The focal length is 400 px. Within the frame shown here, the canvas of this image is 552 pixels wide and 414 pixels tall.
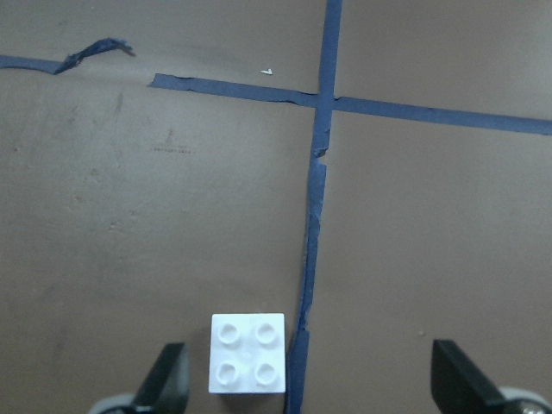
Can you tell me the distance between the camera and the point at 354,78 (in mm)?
245

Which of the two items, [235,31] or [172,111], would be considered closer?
[172,111]

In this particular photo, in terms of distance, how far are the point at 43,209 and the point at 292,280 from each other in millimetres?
137

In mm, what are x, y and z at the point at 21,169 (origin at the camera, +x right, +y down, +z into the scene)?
(-141, -21, 220)

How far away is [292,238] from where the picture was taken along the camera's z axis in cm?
20.9

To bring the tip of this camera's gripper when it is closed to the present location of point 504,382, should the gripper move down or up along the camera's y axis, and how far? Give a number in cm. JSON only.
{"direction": "down", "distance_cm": 2.4}

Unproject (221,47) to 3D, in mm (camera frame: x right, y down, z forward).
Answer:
(-35, -100, 252)

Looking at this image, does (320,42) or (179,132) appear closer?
(179,132)

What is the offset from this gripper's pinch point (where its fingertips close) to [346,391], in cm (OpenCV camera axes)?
(2.0, 2.7, 2.3)

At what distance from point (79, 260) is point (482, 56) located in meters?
0.26

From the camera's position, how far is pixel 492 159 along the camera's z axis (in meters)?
0.23

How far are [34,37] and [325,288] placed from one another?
0.780ft

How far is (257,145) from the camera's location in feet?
0.75

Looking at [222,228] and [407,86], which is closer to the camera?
[222,228]

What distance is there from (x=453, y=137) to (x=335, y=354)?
0.14 m

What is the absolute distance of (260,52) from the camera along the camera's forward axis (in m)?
0.25

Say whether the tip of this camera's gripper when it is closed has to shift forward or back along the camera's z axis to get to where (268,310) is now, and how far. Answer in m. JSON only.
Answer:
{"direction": "forward", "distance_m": 0.036}

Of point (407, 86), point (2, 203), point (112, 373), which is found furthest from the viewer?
point (407, 86)

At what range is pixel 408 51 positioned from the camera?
25.2 cm

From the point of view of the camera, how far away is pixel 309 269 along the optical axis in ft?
0.67

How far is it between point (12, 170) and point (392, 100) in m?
0.22

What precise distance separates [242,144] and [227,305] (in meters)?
0.09

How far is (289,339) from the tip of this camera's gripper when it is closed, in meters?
0.03

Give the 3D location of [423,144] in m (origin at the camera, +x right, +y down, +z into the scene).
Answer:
(0.083, -0.036, 0.229)

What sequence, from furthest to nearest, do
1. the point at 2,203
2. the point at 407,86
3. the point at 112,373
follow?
the point at 407,86, the point at 2,203, the point at 112,373

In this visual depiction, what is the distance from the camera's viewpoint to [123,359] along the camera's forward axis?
187mm

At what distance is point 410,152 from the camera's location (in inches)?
8.95
